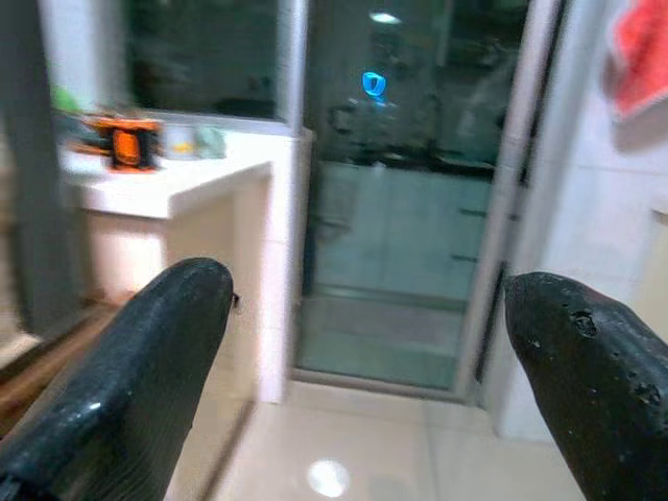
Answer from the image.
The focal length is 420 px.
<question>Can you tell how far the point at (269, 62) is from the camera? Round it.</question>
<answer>approx. 43 in</answer>
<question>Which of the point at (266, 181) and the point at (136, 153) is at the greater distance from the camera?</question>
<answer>the point at (266, 181)</answer>
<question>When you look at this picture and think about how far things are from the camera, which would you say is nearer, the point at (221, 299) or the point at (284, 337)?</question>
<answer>the point at (221, 299)</answer>
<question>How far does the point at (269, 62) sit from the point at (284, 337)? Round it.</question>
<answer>approx. 29 in</answer>
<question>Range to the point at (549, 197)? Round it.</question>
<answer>approx. 41 in</answer>
